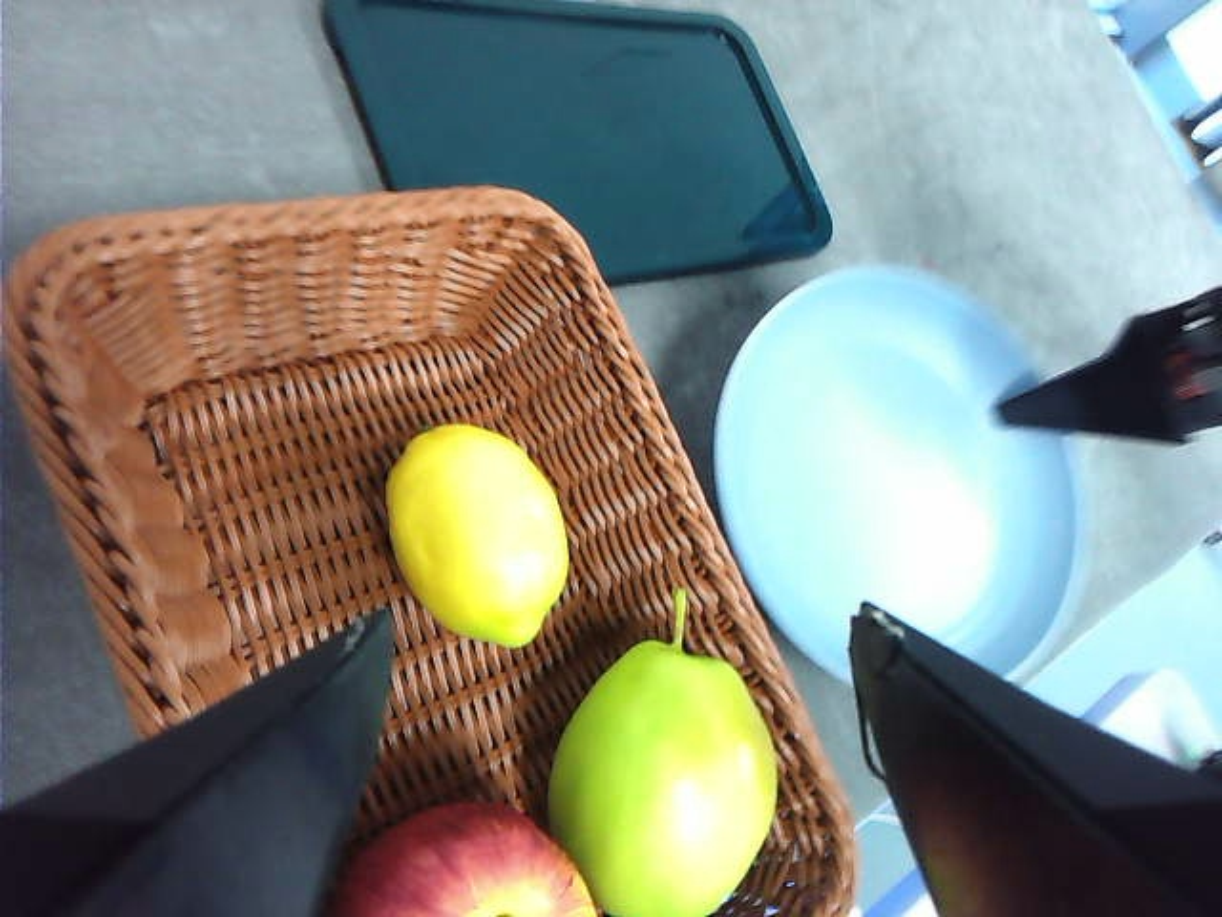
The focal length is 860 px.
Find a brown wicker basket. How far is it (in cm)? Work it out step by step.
Location: (228, 308)
Edge pixels: (131, 713), (690, 466)
Size in pixels = sqrt((690 - 131)^2 + (713 - 466)^2) = 611 px
Actual size ≈ 19.4 cm
Distance from the camera = focal length * actual size / size in pixels = 860 * 19.4 / 611 = 27.3 cm
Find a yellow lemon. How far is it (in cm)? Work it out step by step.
Location: (478, 533)
Edge pixels: (446, 424), (511, 646)
Size in pixels = sqrt((511 - 446)^2 + (646 - 424)^2) = 231 px
Actual size ≈ 7.8 cm
Distance from the camera = focal length * actual size / size in pixels = 860 * 7.8 / 231 = 29.0 cm
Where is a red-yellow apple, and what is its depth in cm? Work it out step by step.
Location: (470, 872)
Edge pixels: (354, 858), (568, 858)
Size in pixels = 568 - 354 = 214 px
Actual size ≈ 5.8 cm
Distance from the camera = focal length * actual size / size in pixels = 860 * 5.8 / 214 = 23.3 cm
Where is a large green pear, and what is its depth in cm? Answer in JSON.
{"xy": [665, 776], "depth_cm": 26.5}
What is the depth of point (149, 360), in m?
0.28
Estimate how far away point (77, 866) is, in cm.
6.5
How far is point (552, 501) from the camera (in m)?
0.30
